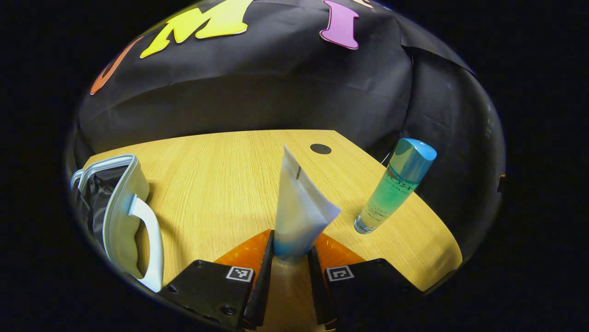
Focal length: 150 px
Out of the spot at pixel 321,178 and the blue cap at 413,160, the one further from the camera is the spot at pixel 321,178.
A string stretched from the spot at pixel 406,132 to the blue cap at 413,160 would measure 54.7 centimetres.
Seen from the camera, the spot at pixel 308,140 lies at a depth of 37.1 centimetres.
